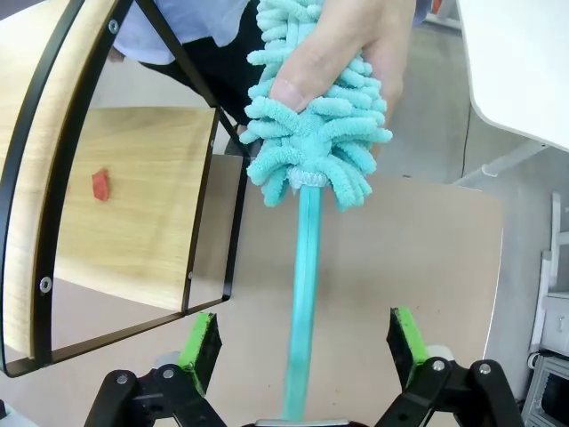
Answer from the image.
camera range gap the spot at pixel <443, 65> over the spot at pixel <235, 36> - 82.0 centimeters
depth difference (the spot at pixel <226, 169> farther than the spot at pixel <44, 20>) - 33.4 centimeters
depth to the spot at pixel <71, 95> - 11.3 centimeters
the spot at pixel <135, 72> observed depth - 144.2 centimeters
the spot at pixel <263, 239> depth value - 44.1 centimeters
the spot at pixel <263, 239>–the spot at pixel <71, 95> distance - 34.4 centimeters
